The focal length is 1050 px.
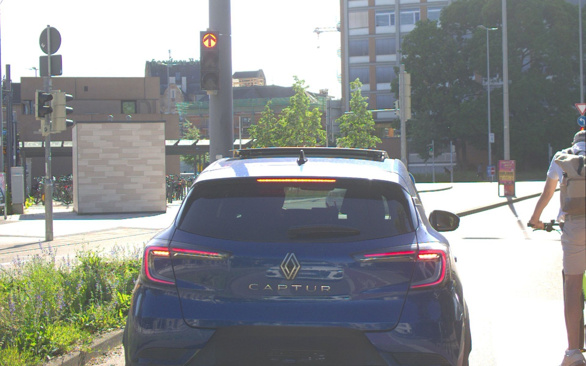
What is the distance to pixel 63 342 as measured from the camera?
7687mm

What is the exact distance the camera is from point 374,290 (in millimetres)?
4933

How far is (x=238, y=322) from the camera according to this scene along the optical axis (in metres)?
4.94

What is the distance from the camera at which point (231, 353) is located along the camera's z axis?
196 inches

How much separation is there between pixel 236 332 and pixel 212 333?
0.11 m

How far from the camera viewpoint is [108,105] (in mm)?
69635

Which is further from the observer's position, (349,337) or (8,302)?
(8,302)

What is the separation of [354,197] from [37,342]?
11.1ft

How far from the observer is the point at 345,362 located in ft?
16.3

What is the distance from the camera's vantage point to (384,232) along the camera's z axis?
16.5 feet

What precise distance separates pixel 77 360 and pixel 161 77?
63719 millimetres

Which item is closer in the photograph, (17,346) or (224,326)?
(224,326)

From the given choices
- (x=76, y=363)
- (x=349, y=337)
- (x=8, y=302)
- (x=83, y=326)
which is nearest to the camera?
(x=349, y=337)

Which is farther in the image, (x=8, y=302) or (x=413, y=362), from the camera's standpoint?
(x=8, y=302)

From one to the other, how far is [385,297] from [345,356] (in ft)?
1.09

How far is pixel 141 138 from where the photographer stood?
32.5 meters

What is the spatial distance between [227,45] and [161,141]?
18.7 m

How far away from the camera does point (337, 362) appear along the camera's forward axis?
4959 millimetres

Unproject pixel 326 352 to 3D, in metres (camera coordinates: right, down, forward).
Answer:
(0.17, 0.81, 4.93)

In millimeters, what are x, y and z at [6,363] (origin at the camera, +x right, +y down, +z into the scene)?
(-1900, 1222, 6988)

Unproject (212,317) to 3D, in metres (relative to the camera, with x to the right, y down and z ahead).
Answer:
(-0.38, 0.66, 5.01)

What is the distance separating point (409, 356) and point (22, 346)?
3.61 meters

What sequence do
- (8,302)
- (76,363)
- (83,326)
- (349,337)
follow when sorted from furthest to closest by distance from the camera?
(8,302) → (83,326) → (76,363) → (349,337)
